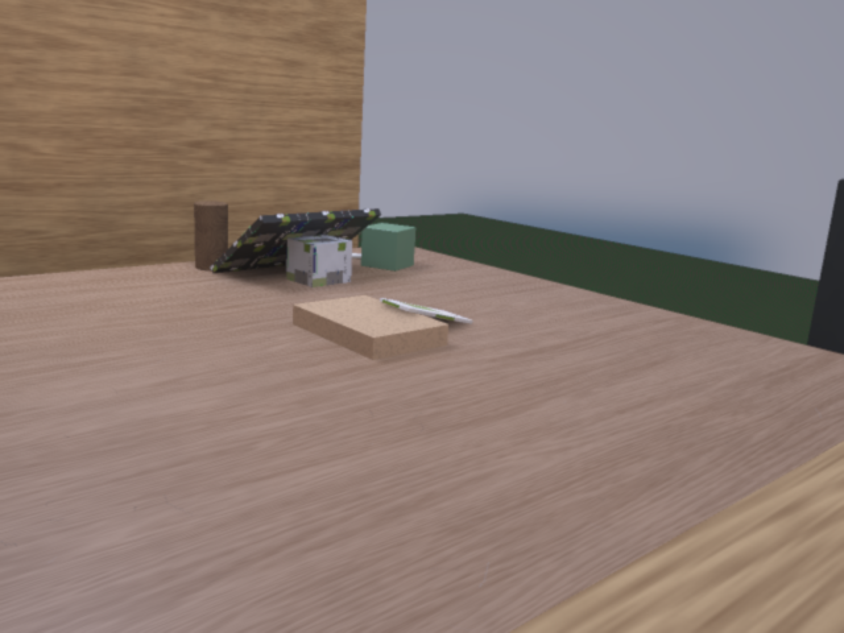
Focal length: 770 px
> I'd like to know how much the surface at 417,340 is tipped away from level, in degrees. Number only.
90
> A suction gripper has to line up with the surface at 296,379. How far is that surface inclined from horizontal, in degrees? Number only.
0
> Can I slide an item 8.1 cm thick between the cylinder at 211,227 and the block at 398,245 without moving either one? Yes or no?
yes
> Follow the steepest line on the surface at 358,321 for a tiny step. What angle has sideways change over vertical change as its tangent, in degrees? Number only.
90
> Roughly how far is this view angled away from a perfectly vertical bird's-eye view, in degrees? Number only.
75
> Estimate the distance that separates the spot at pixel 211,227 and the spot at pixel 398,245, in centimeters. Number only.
23.3
